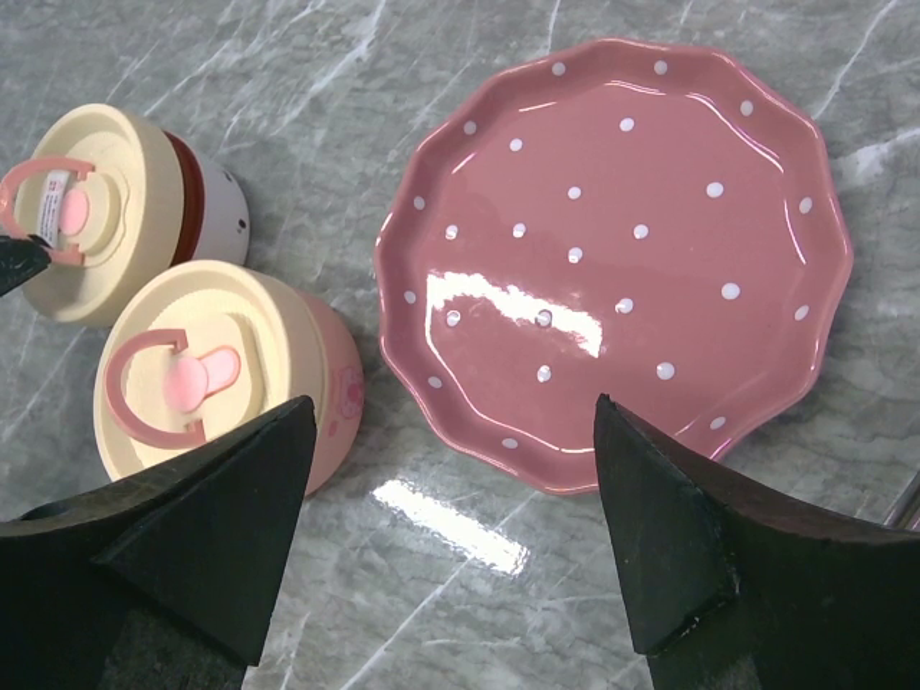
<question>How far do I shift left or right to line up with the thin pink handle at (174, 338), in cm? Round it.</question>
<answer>13 cm left</answer>
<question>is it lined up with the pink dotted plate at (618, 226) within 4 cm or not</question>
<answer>nope</answer>
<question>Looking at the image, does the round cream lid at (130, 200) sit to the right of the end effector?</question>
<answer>nope</answer>
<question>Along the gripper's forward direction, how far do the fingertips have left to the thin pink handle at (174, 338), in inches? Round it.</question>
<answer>3 in</answer>
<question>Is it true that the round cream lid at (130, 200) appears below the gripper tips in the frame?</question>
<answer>nope</answer>
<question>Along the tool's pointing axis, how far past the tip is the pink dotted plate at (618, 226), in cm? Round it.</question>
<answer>12 cm</answer>
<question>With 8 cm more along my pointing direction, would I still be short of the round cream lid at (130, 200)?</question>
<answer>yep</answer>
